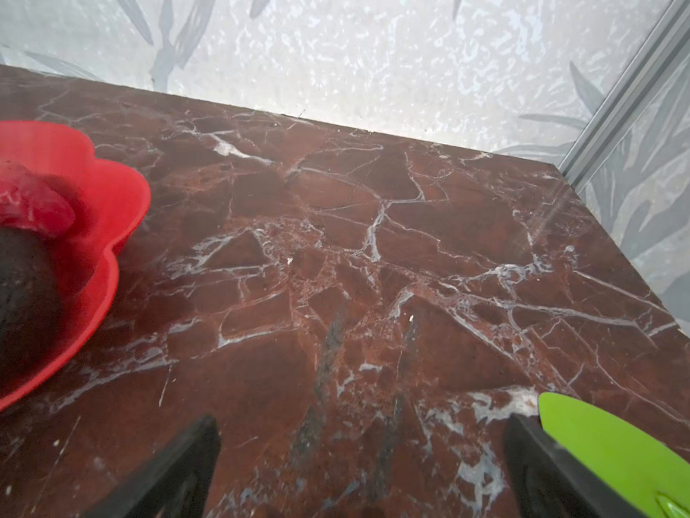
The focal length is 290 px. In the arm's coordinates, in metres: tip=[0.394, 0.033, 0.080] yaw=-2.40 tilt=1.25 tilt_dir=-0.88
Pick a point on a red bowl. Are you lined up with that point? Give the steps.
Red bowl: at (105, 189)
Spot straight below the gripper: (332, 477)
Error right in the image ≈ -0.161 m
Error up in the image ≈ 0.135 m
Image right, in the arm's axes = (cos(yaw), sin(yaw)) = (cos(-2.40), sin(-2.40)) = (-0.737, -0.675)
Image up, in the arm's axes = (-sin(yaw), cos(yaw)) = (0.675, -0.737)
Move = error right * image right + error up * image up = -0.161 * (-0.737, -0.675) + 0.135 * (0.675, -0.737) = (0.210, 0.009) m
New position = tip + move = (0.394, 0.033) + (0.210, 0.009) = (0.604, 0.042) m
Distance to move = sqrt(0.210^2 + 0.009^2) = 0.210 m
Lined up (within 0.02 m)? 0.210 >= 0.02, so no
